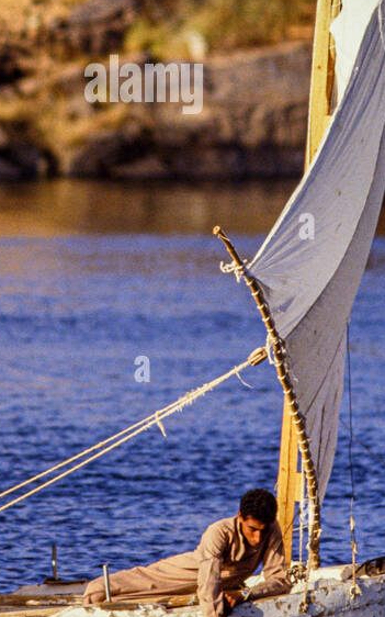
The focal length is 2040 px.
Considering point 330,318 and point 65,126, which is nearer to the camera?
point 330,318

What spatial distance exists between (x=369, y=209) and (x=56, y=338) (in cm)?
1510

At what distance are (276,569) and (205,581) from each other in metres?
0.80

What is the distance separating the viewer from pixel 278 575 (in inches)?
523

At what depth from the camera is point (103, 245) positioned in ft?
125

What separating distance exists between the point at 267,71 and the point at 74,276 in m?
18.0

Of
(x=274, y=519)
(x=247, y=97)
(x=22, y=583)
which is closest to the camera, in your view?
(x=274, y=519)

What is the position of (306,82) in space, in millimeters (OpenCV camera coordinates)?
(2824, -5556, 50325)

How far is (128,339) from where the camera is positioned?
95.0ft

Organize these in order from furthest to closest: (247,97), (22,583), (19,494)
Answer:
(247,97), (19,494), (22,583)

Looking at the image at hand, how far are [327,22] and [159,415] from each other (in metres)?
3.24

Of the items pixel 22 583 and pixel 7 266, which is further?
pixel 7 266

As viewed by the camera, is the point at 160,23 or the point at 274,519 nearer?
the point at 274,519

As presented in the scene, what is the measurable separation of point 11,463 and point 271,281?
337 inches

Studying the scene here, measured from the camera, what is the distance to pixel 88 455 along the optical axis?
14081mm

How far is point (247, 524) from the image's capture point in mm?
12864

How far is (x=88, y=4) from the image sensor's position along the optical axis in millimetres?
55882

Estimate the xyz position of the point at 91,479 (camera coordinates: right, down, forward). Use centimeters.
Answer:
(-102, 172, 2084)

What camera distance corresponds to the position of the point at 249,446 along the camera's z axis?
2279 cm

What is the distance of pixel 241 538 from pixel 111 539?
493cm

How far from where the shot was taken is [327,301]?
13522 mm

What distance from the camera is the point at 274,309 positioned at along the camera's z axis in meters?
12.8

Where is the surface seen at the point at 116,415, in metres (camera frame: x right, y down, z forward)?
(-0.86, 1.21, 23.45)
